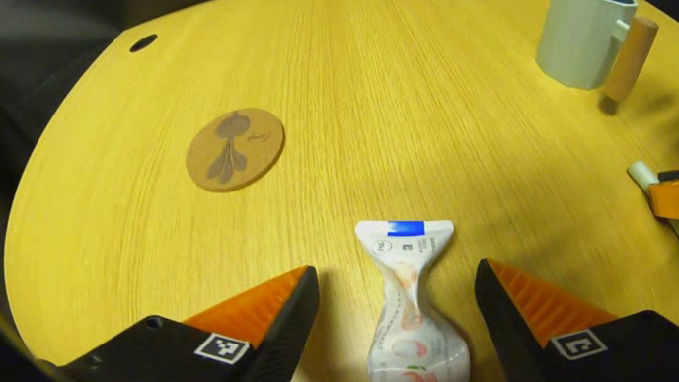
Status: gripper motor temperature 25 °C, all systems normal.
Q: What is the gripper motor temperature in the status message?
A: 25 °C
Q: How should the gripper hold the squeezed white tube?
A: Grip it gently around its sides so that nothing gets squeezed out.
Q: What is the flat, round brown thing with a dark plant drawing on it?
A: A coaster
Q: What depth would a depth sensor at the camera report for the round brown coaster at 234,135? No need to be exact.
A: The round brown coaster at 234,135 has a depth from the camera of 23 cm.
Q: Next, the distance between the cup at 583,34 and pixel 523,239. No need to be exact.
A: A string stretched from the cup at 583,34 to pixel 523,239 would measure 17 cm.
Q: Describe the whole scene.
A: A gripper with orange-lined fingers is over a light wooden table, with a crumpled white tube between its fingers. A round brown coaster lies further back, and a pale cup stands near the top right. Part of an orange and black object shows at the right edge.
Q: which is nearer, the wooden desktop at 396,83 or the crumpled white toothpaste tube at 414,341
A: Looking at the wooden desktop at 396,83 and the crumpled white toothpaste tube at 414,341, the camera sits closer to the crumpled white toothpaste tube.
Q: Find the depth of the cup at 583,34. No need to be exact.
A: The distance between the camera and the cup at 583,34 comes out to 15 cm.
